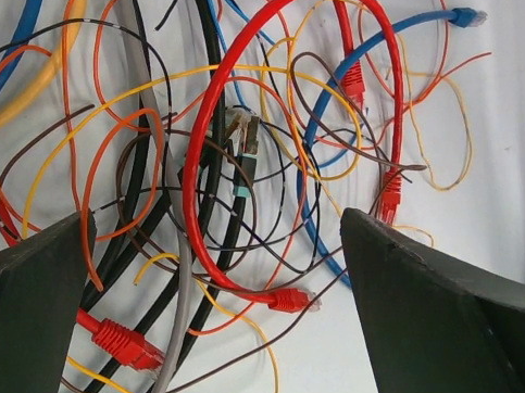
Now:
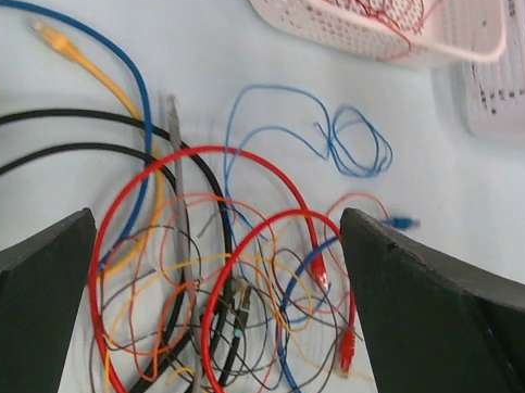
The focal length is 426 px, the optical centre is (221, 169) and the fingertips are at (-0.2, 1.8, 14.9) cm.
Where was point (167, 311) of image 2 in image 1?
[125, 170]
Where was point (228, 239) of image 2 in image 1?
[213, 41]
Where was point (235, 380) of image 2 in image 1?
[242, 259]
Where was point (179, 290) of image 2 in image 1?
[140, 134]
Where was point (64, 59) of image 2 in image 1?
out of view
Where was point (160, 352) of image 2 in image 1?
[121, 233]
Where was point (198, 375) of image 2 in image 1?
[185, 260]
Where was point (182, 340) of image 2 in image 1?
[153, 211]
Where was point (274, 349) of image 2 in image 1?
[296, 210]
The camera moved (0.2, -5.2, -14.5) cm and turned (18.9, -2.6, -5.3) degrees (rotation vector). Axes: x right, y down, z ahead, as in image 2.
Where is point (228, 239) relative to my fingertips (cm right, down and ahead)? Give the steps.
In image 1: (213, 41)
Lens distortion: small
Without the rotation = (213, 41) rotated by (-18.9, 2.6, 5.3) degrees = (237, 186)
Disparity in y = 186 − 239 = -53 px
Pixels from centre = 186 − 169 = 17 px
Depth = (focal length × move down − pixels from centre × move ahead) ÷ disparity = (426 × (-5.2) − 17 × (-14.5)) ÷ (-53) = (-2215.2 − (-246.5)) ÷ (-53) = -1968.7 ÷ (-53) = 37.1 cm
Right of the camera = (x − centre x) × depth ÷ focal length = (228 − 221) × 37.1 ÷ 426 = 0.6 cm
Down from the camera = (y − centre y) × depth ÷ focal length = (239 − 169) × 37.1 ÷ 426 = 6.1 cm
From the fingertips = (right, down, depth) − fingertips = (0.6, 6.1, 37.1) − (-0.2, 1.8, 14.9) = (0.8, 4.3, 22.2) cm
Would the fingertips close on that exact spot? no
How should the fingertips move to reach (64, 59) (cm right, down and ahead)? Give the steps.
In image 1: out of view, so can't triangulate
Depth by eye ≈ 34.7 cm
Right of the camera = (x − centre x) × depth ÷ focal length = (64 − 221) × 34.7 ÷ 426 = -12.8 cm
Down from the camera = (y − centre y) × depth ÷ focal length = (59 − 169) × 34.7 ÷ 426 = -9.0 cm
From the fingertips = (right, down, depth) − fingertips = (-12.8, -9.0, 34.7) − (-0.2, 1.8, 14.9) = (-12.6, -10.8, 19.8) cm
Would the fingertips close on that exact spot? no
